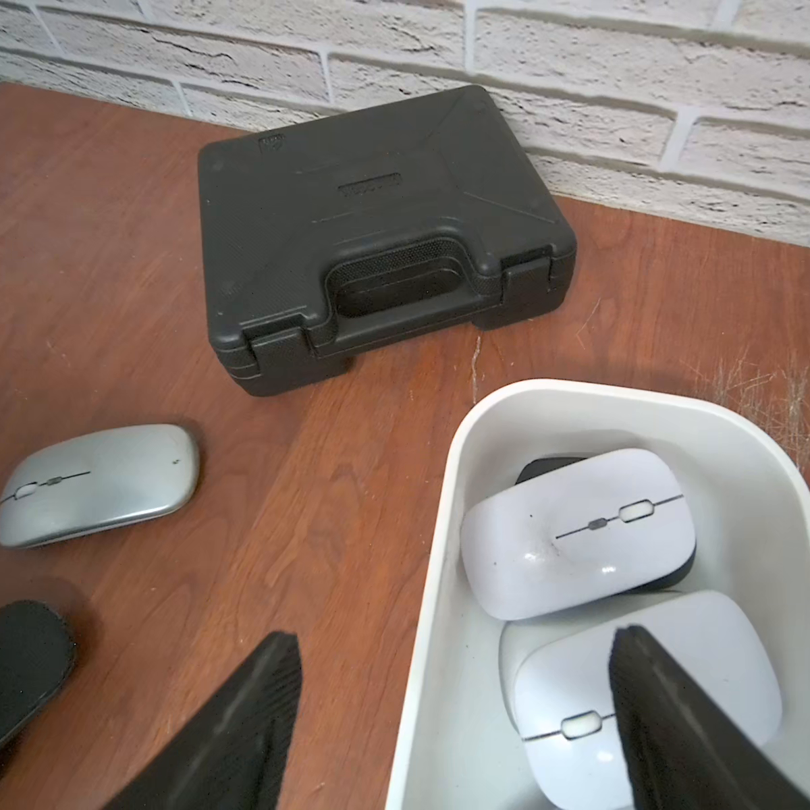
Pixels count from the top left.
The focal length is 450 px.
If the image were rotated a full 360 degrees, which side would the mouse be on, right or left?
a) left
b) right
a)
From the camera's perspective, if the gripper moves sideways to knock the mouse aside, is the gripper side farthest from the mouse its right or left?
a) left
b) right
b)
